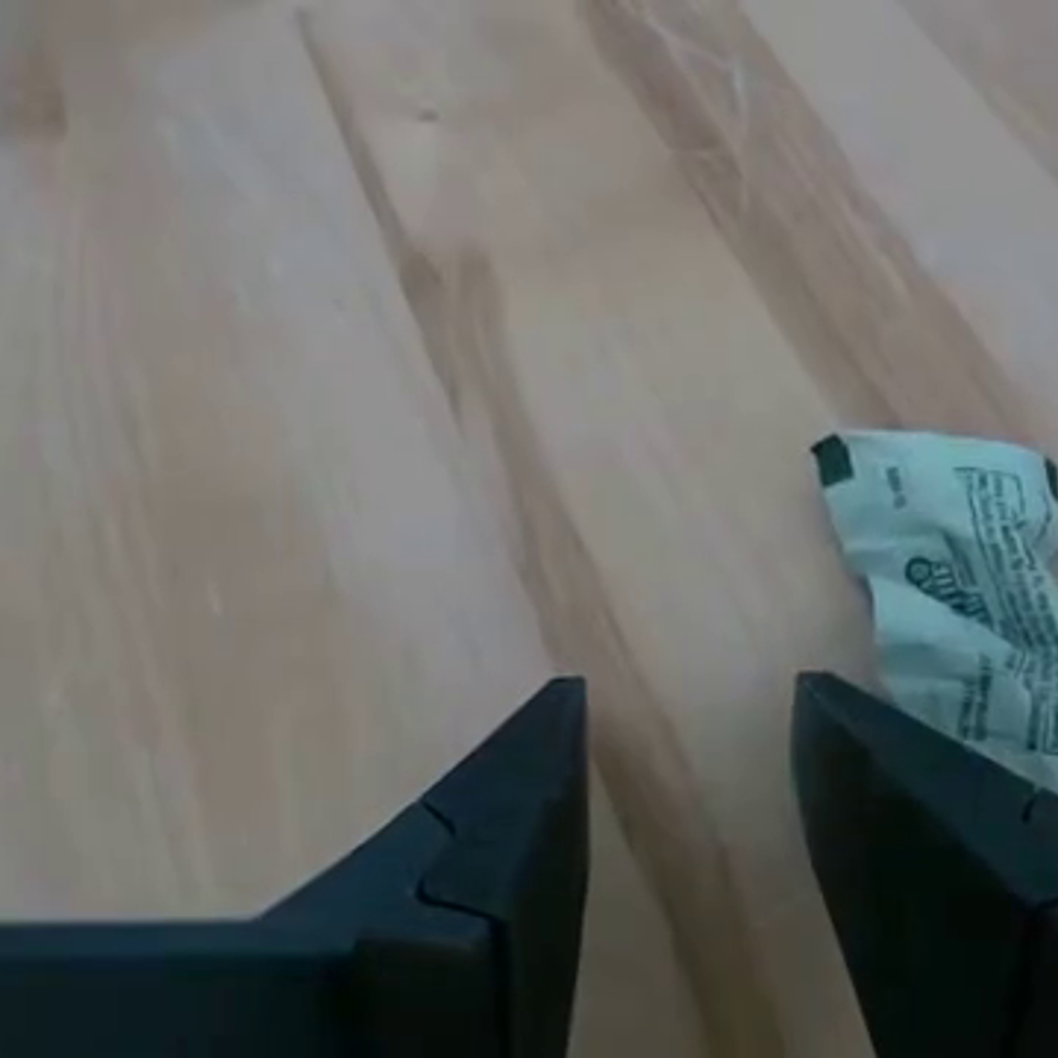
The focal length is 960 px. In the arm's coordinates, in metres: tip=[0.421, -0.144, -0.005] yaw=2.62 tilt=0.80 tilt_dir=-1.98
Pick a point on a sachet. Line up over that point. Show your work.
Sachet: pixel (1053, 747)
Going straight down, the gripper lands at: (683, 704)
Gap right in the image ≈ 0.039 m
Gap up in the image ≈ -0.008 m
Image right, in the arm's axes = (cos(yaw), sin(yaw)) = (cos(2.62), sin(2.62)) = (-0.867, 0.498)
Image up, in the arm's axes = (-sin(yaw), cos(yaw)) = (-0.498, -0.867)
Move = gap right × image right + gap up × image up = 0.039 × (-0.867, 0.498) + (-0.008) × (-0.498, -0.867) = (-0.030, 0.026) m
Goal = tip + move = (0.421, -0.144) + (-0.030, 0.026) = (0.391, -0.118) m
Distance to move = √((-0.030)² + 0.026²) = 0.040 m
Lined up before moving (within 0.02 m)? 0.040 ≥ 0.02, so no
